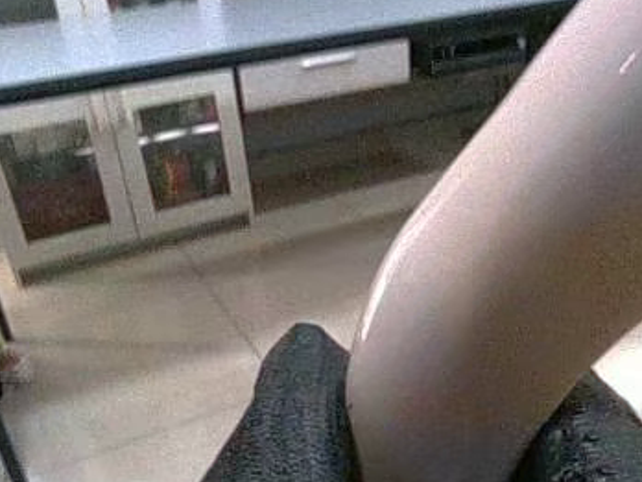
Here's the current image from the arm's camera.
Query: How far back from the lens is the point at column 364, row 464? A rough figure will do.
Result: Around 3 in
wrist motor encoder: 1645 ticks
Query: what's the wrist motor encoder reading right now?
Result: the wrist motor encoder reads 1645 ticks.
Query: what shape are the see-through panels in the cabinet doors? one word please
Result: rectangular
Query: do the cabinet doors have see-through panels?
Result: yes, they do
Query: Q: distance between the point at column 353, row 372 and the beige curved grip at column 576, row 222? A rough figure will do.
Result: Around 1 in
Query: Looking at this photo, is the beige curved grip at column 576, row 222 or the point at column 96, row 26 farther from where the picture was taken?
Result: The point at column 96, row 26
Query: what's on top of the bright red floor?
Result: the floor is beige, not red
